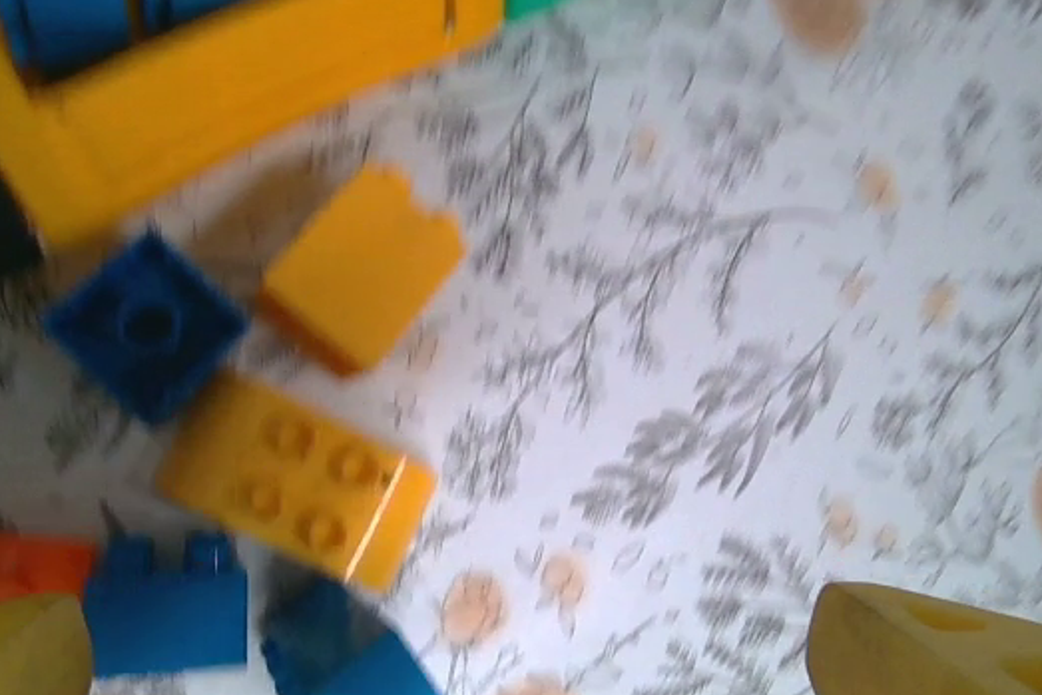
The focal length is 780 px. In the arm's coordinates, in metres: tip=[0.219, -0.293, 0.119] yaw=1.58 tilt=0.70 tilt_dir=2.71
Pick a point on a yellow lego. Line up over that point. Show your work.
Yellow lego: at (273, 468)
Going straight down, the gripper lands at: (318, 555)
Error right in the picture ≈ -0.011 m
Error up in the picture ≈ 0.019 m
Picture right, in the arm's axes = (cos(yaw), sin(yaw)) = (cos(1.58), sin(1.58)) = (-0.009, 1.000)
Picture up, in the arm's axes = (-sin(yaw), cos(yaw)) = (-1.000, -0.009)
Move = error right × picture right + error up × picture up = -0.011 × (-0.009, 1.000) + 0.019 × (-1.000, -0.009) = (-0.019, -0.011) m
New position = tip + move = (0.219, -0.293) + (-0.019, -0.011) = (0.200, -0.304) m
Distance to move = √((-0.019)² + (-0.011)²) = 0.022 m
Lined up already (within 0.02 m)? 0.022 ≥ 0.02, so no
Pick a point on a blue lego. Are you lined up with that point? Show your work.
Blue lego: at (144, 323)
Going straight down, the gripper lands at: (318, 555)
Error right in the picture ≈ -0.040 m
Error up in the picture ≈ 0.051 m
Picture right, in the arm's axes = (cos(yaw), sin(yaw)) = (cos(1.58), sin(1.58)) = (-0.009, 1.000)
Picture up, in the arm's axes = (-sin(yaw), cos(yaw)) = (-1.000, -0.009)
Move = error right × picture right + error up × picture up = -0.040 × (-0.009, 1.000) + 0.051 × (-1.000, -0.009) = (-0.051, -0.040) m
New position = tip + move = (0.219, -0.293) + (-0.051, -0.040) = (0.168, -0.333) m
Distance to move = √((-0.051)² + (-0.040)²) = 0.065 m
Lined up (within 0.02 m)? 0.065 ≥ 0.02, so no
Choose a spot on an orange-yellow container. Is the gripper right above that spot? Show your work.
Orange-yellow container: at (82, 148)
Going straight down, the gripper lands at: (318, 555)
Error right in the picture ≈ -0.051 m
Error up in the picture ≈ 0.080 m
Picture right, in the arm's axes = (cos(yaw), sin(yaw)) = (cos(1.58), sin(1.58)) = (-0.009, 1.000)
Picture up, in the arm's axes = (-sin(yaw), cos(yaw)) = (-1.000, -0.009)
Move = error right × picture right + error up × picture up = -0.051 × (-0.009, 1.000) + 0.080 × (-1.000, -0.009) = (-0.080, -0.052) m
New position = tip + move = (0.219, -0.293) + (-0.080, -0.052) = (0.139, -0.345) m
Distance to move = √((-0.080)² + (-0.052)²) = 0.095 m
Lined up (within 0.02 m)? 0.095 ≥ 0.02, so no
